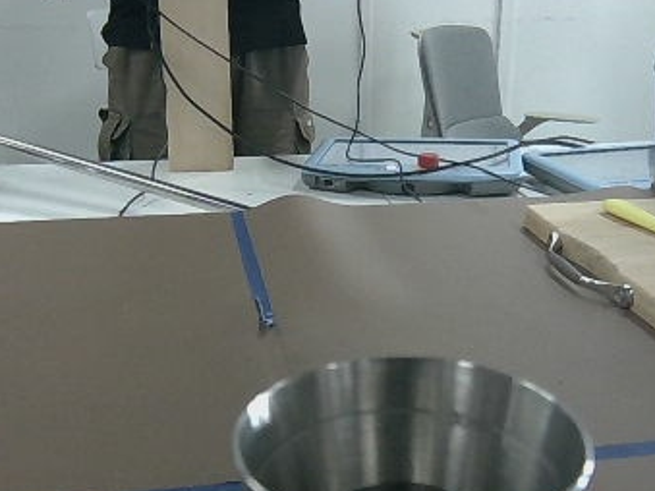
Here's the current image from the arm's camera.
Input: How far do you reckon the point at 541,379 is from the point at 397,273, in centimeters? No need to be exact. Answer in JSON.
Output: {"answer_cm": 17}
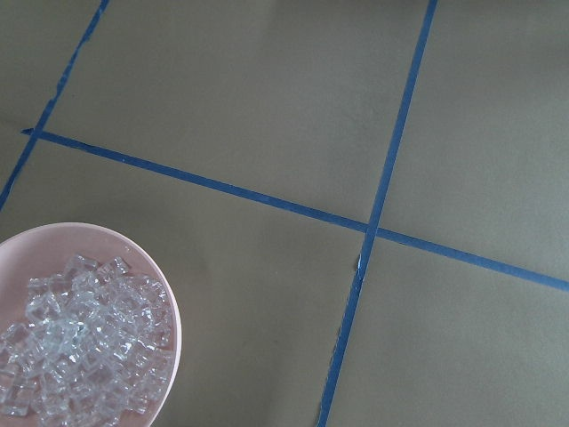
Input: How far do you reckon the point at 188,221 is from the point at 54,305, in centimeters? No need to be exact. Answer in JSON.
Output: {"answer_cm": 15}
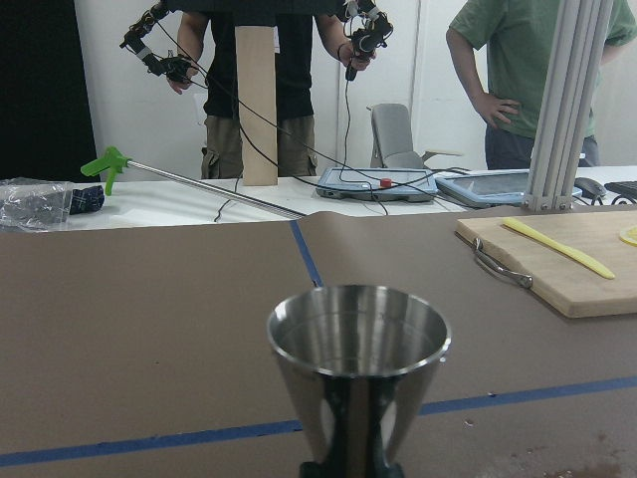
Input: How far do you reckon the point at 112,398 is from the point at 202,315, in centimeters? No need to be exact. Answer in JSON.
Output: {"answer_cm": 12}
